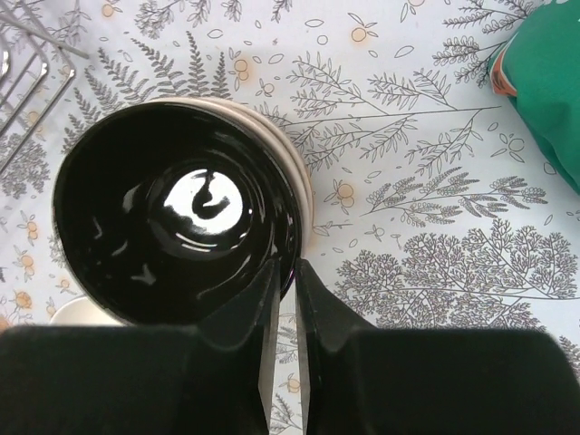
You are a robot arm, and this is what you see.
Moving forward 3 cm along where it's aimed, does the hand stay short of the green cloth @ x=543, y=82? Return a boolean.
true
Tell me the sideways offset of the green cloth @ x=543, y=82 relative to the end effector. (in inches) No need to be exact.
right by 4 in
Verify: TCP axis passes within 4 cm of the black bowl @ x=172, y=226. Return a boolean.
false
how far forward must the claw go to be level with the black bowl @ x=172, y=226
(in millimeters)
approx. 46 mm
